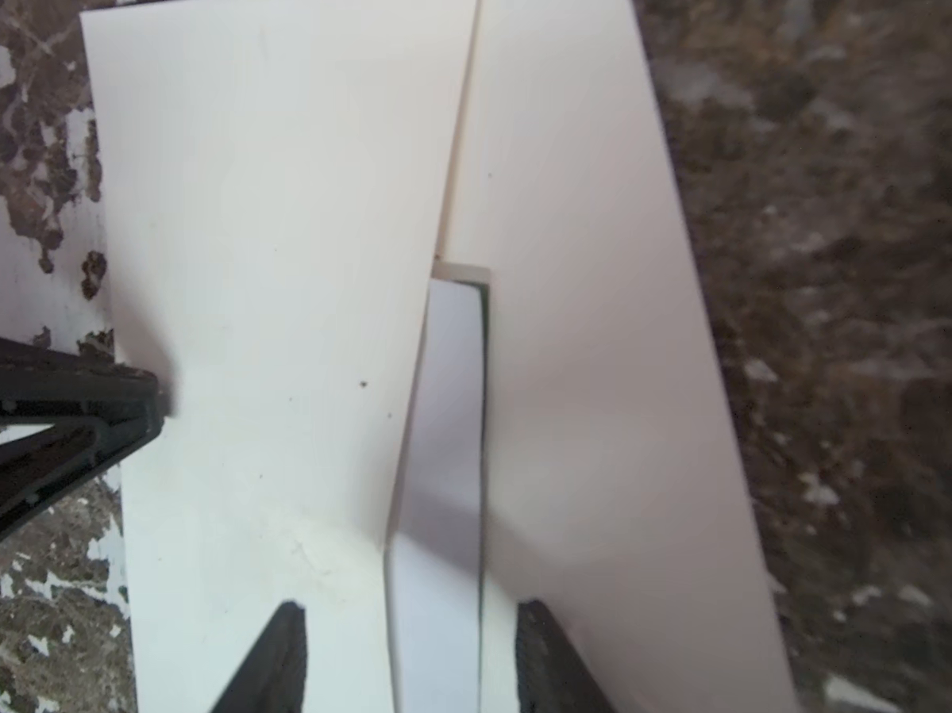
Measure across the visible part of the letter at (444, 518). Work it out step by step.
True span: about 2.2 cm
Endpoints: (389, 518), (482, 519)
Span in the image = sqrt((482 - 389)^2 + (519 - 518)^2) = 93 px
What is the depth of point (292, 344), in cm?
12.6
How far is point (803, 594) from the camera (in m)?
0.092
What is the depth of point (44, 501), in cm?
12.9
